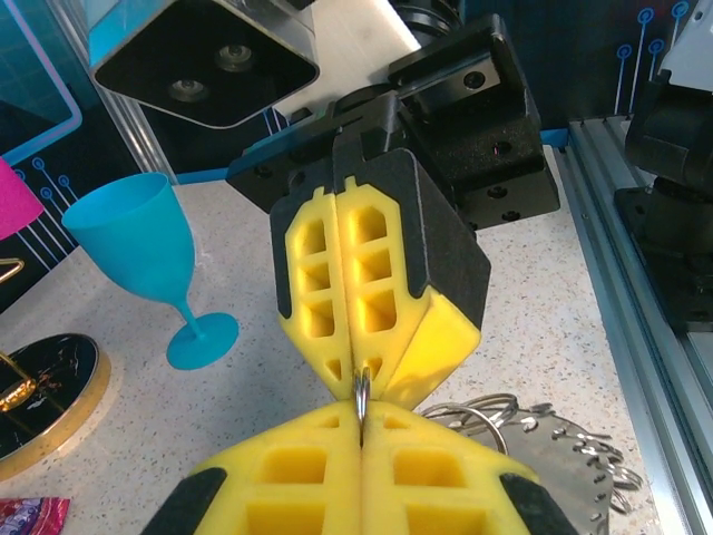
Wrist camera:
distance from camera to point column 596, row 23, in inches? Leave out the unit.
21.7
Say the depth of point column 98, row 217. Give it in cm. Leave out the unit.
35.3
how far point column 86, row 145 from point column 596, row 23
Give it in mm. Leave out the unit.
777
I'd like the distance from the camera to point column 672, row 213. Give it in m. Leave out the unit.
0.350
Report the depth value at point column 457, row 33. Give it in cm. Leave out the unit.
11.8
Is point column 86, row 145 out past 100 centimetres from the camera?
No.
